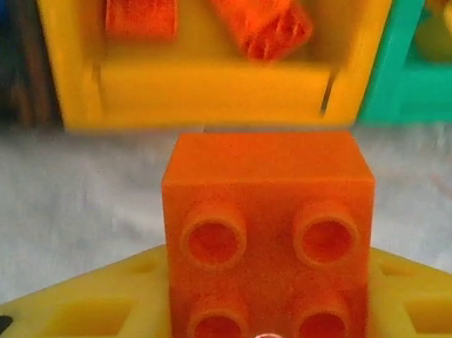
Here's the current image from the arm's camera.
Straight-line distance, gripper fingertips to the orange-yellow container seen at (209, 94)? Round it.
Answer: About 10 centimeters
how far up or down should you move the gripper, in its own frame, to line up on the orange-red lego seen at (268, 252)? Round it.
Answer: Up by 2 centimeters
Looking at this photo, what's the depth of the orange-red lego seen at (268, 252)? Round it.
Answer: About 7 centimeters
